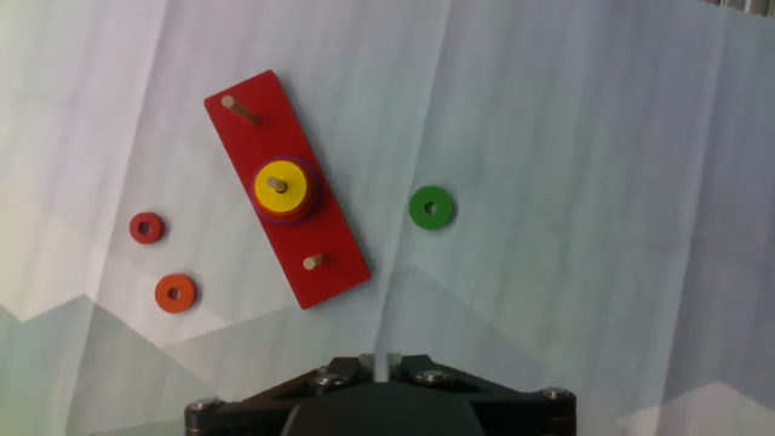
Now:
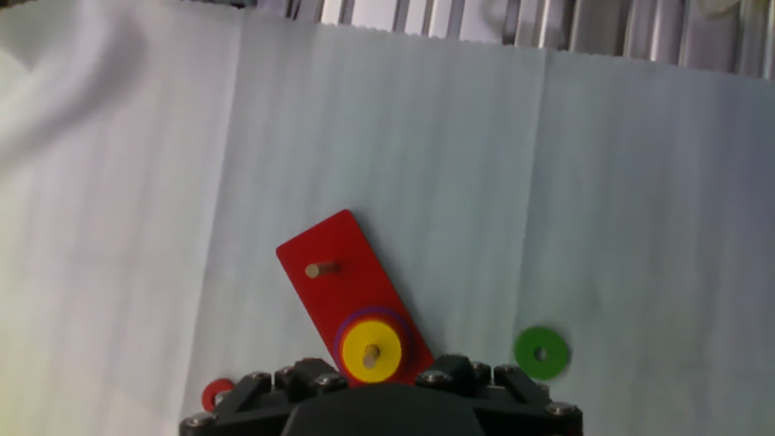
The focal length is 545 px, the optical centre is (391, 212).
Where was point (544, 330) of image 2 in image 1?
[436, 189]
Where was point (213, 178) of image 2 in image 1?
[152, 35]
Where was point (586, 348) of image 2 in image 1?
[471, 206]
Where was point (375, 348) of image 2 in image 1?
[284, 184]
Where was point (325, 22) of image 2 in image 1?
out of view
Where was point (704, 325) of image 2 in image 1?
[572, 193]
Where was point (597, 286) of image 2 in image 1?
[485, 155]
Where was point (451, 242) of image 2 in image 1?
[363, 109]
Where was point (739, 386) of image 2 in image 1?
[596, 247]
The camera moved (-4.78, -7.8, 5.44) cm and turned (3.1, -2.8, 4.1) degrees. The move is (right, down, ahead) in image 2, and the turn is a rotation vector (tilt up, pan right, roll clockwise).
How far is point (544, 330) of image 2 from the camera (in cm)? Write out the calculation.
Match in image 1: (436, 189)
Lens distortion: small
With the camera's turn undone = (436, 189) rotated by (-3.1, 2.8, -4.1) degrees = (462, 214)
Shift in y = 214 - 330 = -116 px
Pixels from centre = 214 - 212 = 2 px
Depth = (focal length · move down - pixels from centre · move ahead) / shift = (545 · (-7.8) - 2 · 5.44) / (-116) = (-4251 - 10.88) / (-116) = -4261.88 / (-116) = 36.7 cm
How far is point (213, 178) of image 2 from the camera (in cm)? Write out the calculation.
Match in image 1: (152, 35)
Lens distortion: small
With the camera's turn undone = (152, 35) rotated by (-3.1, 2.8, -4.1) degrees = (176, 86)
Shift in y = 86 - 178 = -92 px
Pixels from centre = 86 - 212 = -126 px
Depth = (focal length · move down - pixels from centre · move ahead) / shift = (545 · (-7.8) - (-126) · 5.44) / (-92) = (-4251 - (-685.44)) / (-92) = -3565.56 / (-92) = 38.8 cm
